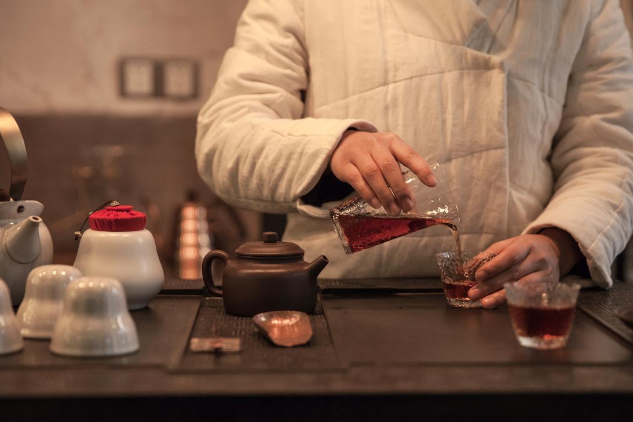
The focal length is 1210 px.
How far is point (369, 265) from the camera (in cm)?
182.1
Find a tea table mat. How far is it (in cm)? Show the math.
Location: (255, 346)
Endpoints: (188, 340), (335, 353)
Size in pixels = sqrt((335 - 188)^2 + (353 - 340)^2) = 148 px
Actual size: about 15.9 cm
Distance = focal length * actual size / size in pixels = 1210 * 15.9 / 148 = 130.0 cm
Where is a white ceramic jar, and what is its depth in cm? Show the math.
Location: (122, 259)
Endpoints: (87, 229), (158, 291)
Size in pixels = sqrt((158 - 87)^2 + (291 - 229)^2) = 94 px
Actual size: about 11.5 cm
Distance = focal length * actual size / size in pixels = 1210 * 11.5 / 94 = 148.0 cm
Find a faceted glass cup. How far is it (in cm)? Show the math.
Location: (390, 227)
Endpoints: (338, 233), (452, 195)
Size in pixels = sqrt((452 - 338)^2 + (233 - 195)^2) = 120 px
Actual size: about 15.7 cm
Distance = focal length * actual size / size in pixels = 1210 * 15.7 / 120 = 158.3 cm
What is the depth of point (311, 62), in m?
1.86
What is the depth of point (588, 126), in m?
1.86
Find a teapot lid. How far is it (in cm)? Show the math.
Location: (269, 248)
Endpoints: (236, 248), (302, 248)
Size in pixels = 302 - 236 = 66 px
Actual size: about 8.1 cm
Distance = focal length * actual size / size in pixels = 1210 * 8.1 / 66 = 148.5 cm
